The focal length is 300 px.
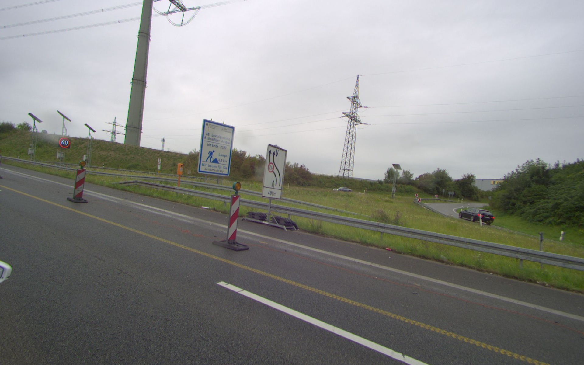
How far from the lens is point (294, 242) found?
28.3ft

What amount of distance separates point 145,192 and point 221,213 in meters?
7.19

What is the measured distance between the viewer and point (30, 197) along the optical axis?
1049cm

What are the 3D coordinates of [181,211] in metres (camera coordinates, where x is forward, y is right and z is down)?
(12.46, -4.64, 0.83)

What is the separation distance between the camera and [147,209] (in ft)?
38.3

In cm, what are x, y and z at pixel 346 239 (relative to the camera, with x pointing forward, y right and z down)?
(1058, 187, 165)

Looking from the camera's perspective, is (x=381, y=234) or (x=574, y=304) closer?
(x=574, y=304)

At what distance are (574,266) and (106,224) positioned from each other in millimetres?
12149

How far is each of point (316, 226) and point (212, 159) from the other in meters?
15.6

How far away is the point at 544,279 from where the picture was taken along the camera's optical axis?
7856mm

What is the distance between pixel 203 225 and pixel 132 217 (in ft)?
7.02

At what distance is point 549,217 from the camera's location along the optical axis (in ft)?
103

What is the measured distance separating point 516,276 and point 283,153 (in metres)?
8.48

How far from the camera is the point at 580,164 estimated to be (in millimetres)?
41083

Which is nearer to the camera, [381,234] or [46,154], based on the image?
[381,234]

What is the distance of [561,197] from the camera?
31945 millimetres

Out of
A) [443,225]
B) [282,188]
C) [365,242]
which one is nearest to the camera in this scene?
[365,242]

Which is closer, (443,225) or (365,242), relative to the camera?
(365,242)

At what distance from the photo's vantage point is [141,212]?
10.7 m

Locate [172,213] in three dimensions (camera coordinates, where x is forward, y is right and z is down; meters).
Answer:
(11.51, -4.63, 0.82)

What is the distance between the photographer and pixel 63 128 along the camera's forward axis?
34.1 m

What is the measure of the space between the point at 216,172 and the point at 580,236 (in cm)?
3214

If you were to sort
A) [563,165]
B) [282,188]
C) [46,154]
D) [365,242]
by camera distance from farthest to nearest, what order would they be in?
[46,154] → [563,165] → [282,188] → [365,242]
